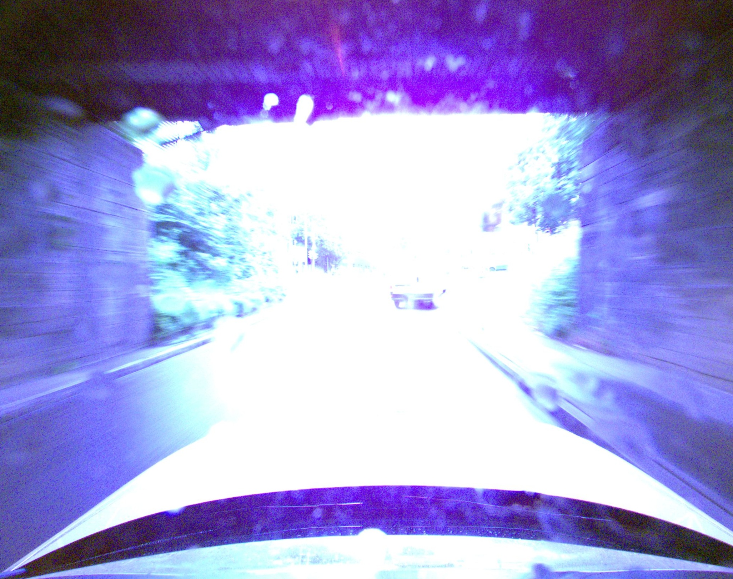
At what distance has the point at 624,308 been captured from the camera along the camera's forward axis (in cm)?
540

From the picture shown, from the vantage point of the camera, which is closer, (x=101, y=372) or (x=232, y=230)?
(x=101, y=372)

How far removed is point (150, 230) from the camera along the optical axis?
7417mm

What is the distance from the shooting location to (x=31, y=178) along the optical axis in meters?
4.99

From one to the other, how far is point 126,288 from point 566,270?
9388 mm

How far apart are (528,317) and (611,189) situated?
3945 mm

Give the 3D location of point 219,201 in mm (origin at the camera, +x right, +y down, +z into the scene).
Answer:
(-6156, -3691, 14718)

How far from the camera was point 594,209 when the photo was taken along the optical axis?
6.22m

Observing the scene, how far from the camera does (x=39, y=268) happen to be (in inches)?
200

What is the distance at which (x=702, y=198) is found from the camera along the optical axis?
3.93 meters

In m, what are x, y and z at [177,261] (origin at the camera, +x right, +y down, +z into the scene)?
(-5.46, -0.84, 10.29)

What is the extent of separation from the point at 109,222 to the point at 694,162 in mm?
8989

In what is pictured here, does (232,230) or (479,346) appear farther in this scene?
(232,230)

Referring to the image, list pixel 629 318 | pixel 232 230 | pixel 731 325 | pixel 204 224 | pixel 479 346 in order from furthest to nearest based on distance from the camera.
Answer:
pixel 232 230, pixel 204 224, pixel 479 346, pixel 629 318, pixel 731 325

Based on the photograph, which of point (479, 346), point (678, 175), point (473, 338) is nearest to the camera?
point (678, 175)

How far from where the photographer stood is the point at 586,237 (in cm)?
649

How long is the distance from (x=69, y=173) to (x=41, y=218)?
91 cm

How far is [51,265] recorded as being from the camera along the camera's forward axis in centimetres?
527

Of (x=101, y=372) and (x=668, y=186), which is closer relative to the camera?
(x=668, y=186)

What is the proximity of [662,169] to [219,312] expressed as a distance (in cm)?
1001

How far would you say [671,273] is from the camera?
4.47 metres

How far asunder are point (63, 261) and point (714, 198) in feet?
28.9

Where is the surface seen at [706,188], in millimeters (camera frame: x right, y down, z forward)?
(4068, -1199, 3907)
